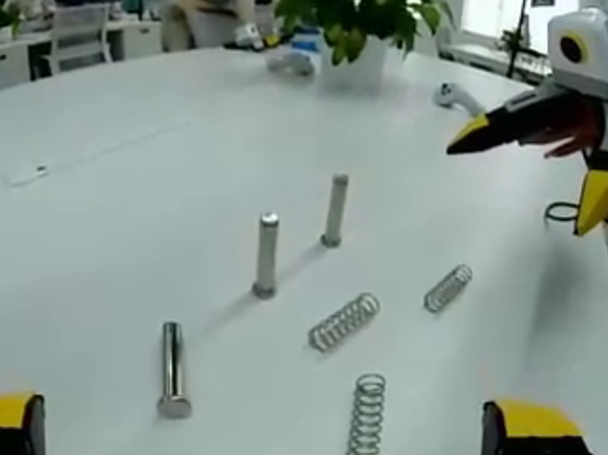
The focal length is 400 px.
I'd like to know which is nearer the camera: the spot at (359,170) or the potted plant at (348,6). the spot at (359,170)
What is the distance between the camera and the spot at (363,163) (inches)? 18.6 inches
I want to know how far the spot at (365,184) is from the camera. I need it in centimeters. 42.1 centimeters
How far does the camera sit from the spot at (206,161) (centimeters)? 43.4 centimeters
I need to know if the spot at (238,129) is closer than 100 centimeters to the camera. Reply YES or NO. YES
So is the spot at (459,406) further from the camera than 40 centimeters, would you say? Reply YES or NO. NO
